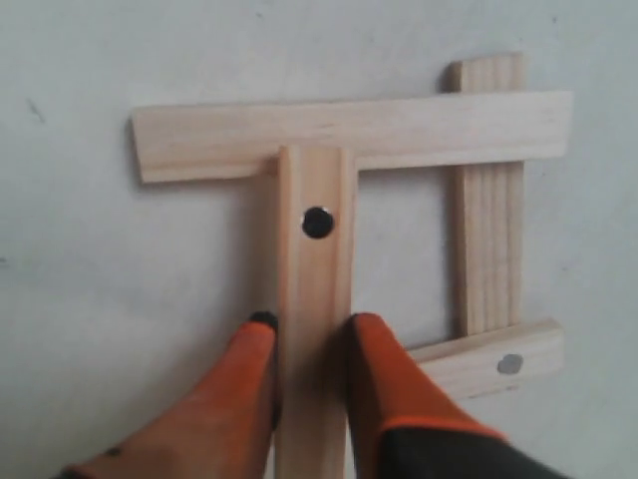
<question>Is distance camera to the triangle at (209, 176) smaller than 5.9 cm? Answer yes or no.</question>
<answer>not in view</answer>
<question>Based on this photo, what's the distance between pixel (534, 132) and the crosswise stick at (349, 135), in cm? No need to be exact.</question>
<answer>5 cm</answer>
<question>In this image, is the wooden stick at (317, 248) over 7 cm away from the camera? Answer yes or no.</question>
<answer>yes</answer>
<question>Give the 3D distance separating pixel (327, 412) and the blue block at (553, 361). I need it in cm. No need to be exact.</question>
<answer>no blue block in view</answer>
